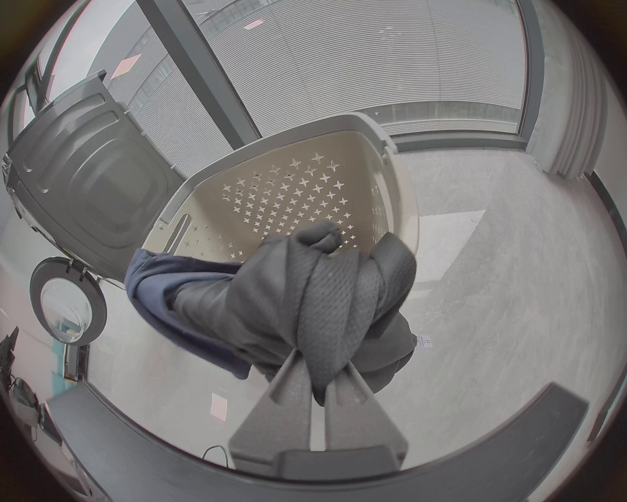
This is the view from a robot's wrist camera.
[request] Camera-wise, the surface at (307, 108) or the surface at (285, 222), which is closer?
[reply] the surface at (285, 222)
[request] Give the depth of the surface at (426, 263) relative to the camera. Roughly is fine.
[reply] 0.39 m
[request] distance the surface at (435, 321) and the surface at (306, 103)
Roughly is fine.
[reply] 0.88 m
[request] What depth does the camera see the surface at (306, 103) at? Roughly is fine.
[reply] 0.58 m
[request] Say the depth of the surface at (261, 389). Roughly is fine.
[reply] 0.35 m
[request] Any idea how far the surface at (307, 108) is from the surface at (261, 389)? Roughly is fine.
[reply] 1.00 m
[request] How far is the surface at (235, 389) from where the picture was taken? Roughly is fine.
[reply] 0.36 m
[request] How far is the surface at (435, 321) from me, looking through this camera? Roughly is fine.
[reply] 0.31 m
